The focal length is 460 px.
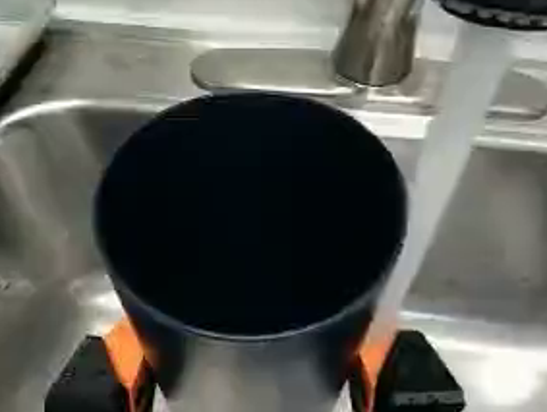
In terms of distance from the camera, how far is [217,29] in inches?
15.76

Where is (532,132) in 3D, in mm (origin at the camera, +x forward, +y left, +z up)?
(325, -174, 48)

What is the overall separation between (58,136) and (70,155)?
0.74 inches

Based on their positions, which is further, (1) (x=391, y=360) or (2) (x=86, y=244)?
(2) (x=86, y=244)

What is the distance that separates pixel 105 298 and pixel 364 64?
308 mm

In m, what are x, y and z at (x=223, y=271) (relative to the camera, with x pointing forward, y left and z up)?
(0.153, 0.017, -0.022)

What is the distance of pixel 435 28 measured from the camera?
39.1 cm

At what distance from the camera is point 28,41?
33.6 cm

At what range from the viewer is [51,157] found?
0.345 metres

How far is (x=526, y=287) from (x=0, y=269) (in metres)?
0.422

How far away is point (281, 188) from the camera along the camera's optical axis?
0.453 ft

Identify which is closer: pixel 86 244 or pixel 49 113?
pixel 49 113

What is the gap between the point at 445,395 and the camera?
127mm

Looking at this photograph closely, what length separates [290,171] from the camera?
134mm

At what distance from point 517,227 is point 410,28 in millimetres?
173

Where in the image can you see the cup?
[250, 213]

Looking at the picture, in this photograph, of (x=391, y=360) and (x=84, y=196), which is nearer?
(x=391, y=360)

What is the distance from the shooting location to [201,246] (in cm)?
14.5
